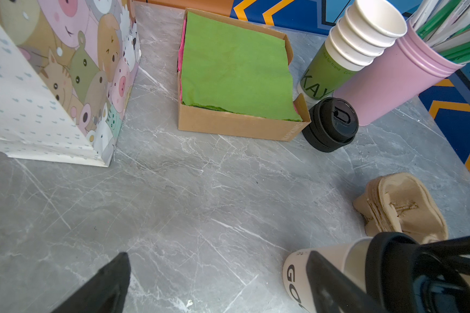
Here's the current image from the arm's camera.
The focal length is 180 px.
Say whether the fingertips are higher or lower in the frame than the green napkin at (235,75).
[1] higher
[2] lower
[2]
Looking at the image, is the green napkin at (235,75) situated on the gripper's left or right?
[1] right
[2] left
[1]
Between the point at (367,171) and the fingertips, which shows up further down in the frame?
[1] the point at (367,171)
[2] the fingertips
[2]
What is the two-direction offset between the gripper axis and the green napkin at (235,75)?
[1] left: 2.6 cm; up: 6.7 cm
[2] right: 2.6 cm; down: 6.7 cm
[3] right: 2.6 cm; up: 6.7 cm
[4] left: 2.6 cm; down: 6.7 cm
[3]
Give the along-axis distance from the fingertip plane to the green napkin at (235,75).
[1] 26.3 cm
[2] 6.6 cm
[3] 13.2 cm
[1]
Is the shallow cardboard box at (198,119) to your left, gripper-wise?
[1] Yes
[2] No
[1]
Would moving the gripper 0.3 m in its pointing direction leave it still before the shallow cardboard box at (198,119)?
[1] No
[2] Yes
[1]
